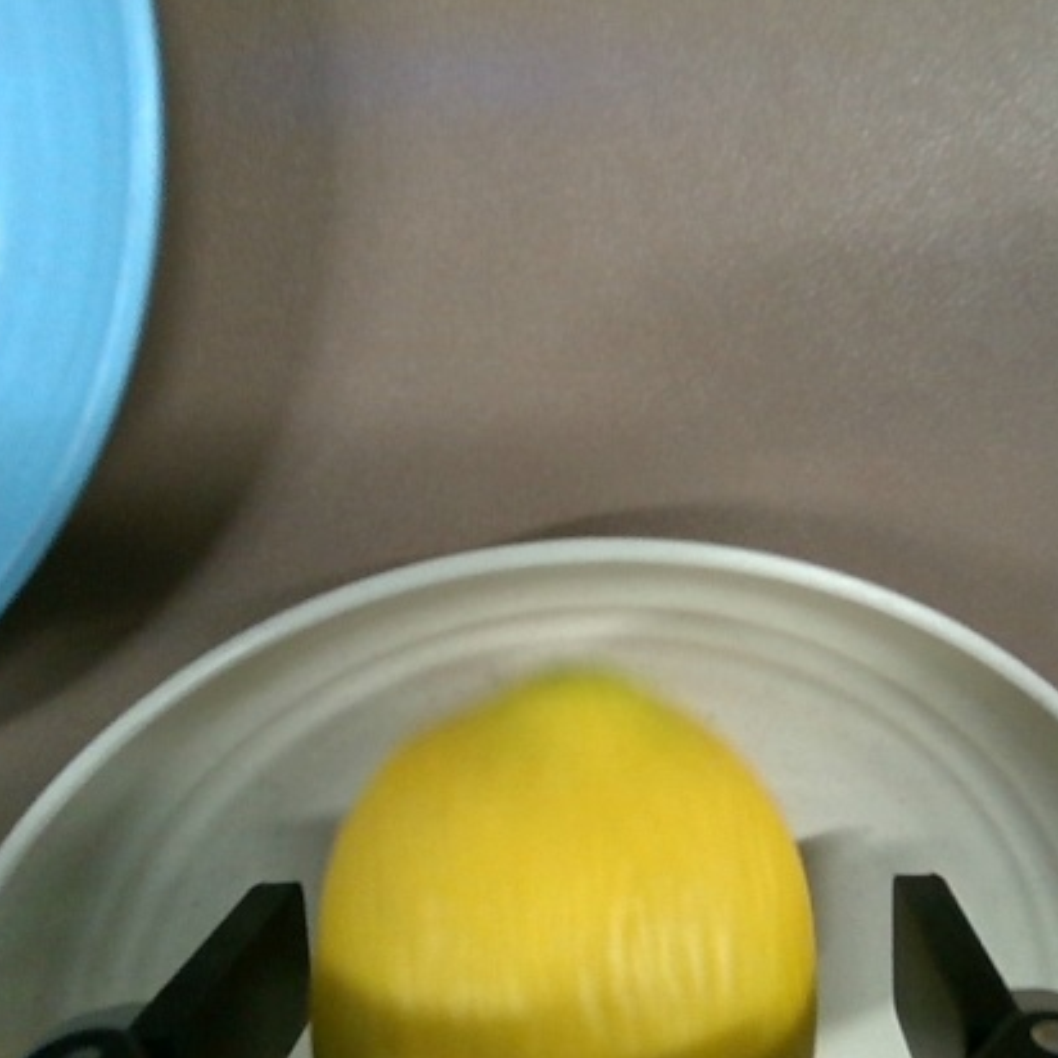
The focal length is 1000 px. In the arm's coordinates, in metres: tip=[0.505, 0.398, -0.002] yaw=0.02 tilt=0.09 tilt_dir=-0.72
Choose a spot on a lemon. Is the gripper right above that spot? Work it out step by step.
Lemon: pixel (568, 948)
Where the gripper would land: (603, 892)
Offset right in the picture ≈ -0.005 m
Offset up in the picture ≈ 0.014 m, after correcting for the viewing angle (in raw pixels, the point is below the landing spot)
Picture right, in the arm's axes = (cos(yaw), sin(yaw)) = (cos(0.02), sin(0.02)) = (1.000, 0.020)
Picture up, in the arm's axes = (-sin(yaw), cos(yaw)) = (-0.020, 1.000)
Move = offset right · picture right + offset up · picture up = -0.005 · (1.000, 0.020) + 0.014 · (-0.020, 1.000) = (-0.005, 0.014) m
New position = tip + move = (0.505, 0.398) + (-0.005, 0.014) = (0.500, 0.412) m
Length of the move = √((-0.005)² + 0.014²) = 0.015 m
Lined up (within 0.02 m)? 0.015 < 0.02, so yes
